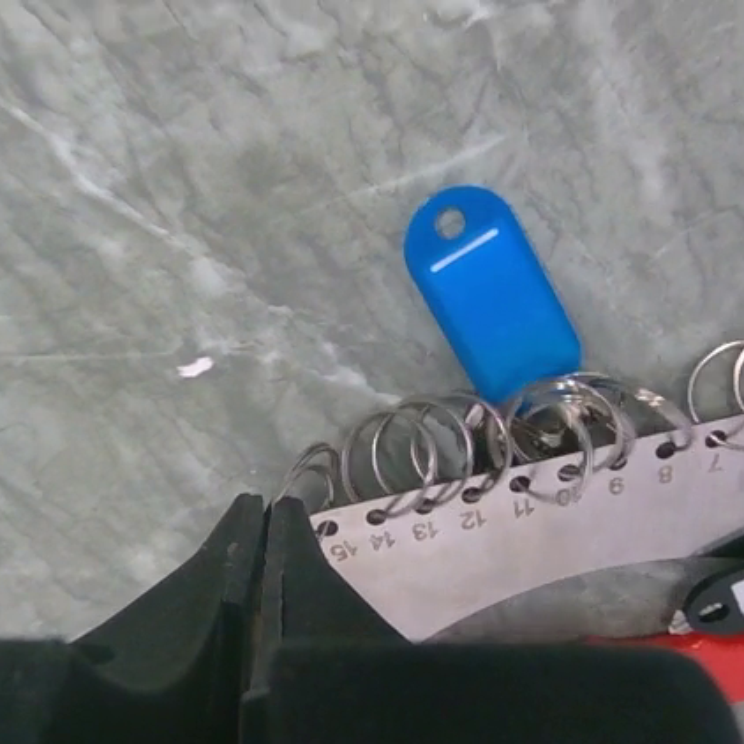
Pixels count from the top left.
est. length of the blue-tagged key at (x=476, y=272):
42 millimeters
the blue-tagged key at (x=476, y=272) grasp width:
21 millimeters
